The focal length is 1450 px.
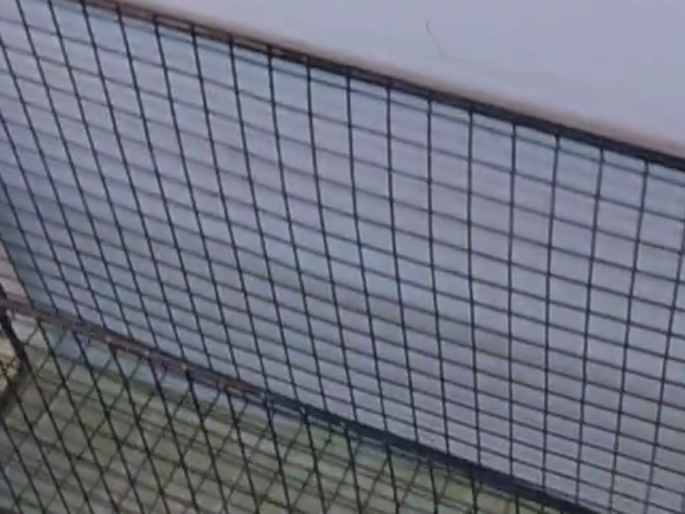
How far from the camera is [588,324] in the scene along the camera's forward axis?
483mm

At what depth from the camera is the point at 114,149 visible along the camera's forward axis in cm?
52.8

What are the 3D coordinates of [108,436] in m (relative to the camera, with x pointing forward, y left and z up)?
(0.655, 0.106, -0.081)

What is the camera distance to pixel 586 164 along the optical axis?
0.427 m

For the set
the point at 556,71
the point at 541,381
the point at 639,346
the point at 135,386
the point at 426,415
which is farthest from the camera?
the point at 135,386

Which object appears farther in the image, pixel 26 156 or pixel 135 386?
pixel 135 386

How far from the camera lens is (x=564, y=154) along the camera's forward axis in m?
0.428

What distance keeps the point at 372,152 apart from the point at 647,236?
9.1 centimetres

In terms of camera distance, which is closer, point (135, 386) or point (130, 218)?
point (130, 218)

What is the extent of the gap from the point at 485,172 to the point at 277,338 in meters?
0.163

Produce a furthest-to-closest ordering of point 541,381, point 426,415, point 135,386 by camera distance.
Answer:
point 135,386 > point 426,415 > point 541,381

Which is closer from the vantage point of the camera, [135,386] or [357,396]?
[357,396]

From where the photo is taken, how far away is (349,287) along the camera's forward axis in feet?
1.748

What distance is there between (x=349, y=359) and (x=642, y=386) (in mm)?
125

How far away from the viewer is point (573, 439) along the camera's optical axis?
0.537m

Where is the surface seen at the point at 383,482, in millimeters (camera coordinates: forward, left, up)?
(623, -18, -98)

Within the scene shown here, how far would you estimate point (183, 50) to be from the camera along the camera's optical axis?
1.533 ft

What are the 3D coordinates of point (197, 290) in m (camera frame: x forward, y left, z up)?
(0.580, 0.058, -0.014)

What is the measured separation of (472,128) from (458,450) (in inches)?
8.17

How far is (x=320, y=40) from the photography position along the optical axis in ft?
1.431

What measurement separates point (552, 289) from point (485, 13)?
116 millimetres

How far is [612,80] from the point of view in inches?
15.70

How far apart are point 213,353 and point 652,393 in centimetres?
20.0
